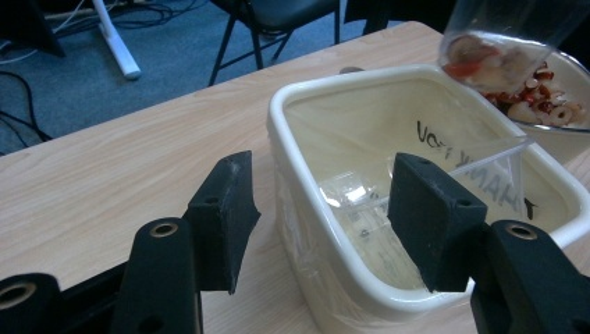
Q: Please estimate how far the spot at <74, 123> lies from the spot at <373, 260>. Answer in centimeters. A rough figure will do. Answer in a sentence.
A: I get 136 cm.
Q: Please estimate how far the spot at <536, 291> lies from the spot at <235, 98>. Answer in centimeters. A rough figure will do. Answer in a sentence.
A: I get 41 cm.
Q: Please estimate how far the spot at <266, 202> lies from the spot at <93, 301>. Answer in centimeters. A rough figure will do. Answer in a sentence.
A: I get 26 cm.
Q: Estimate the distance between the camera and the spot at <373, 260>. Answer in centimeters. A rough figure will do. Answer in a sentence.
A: Its depth is about 27 cm.
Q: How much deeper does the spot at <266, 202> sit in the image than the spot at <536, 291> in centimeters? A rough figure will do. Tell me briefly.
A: 27 cm behind.
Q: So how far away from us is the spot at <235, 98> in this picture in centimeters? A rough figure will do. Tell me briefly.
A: Roughly 43 cm.
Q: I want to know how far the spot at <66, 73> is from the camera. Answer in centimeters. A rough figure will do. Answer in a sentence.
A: It's roughly 138 cm from the lens.
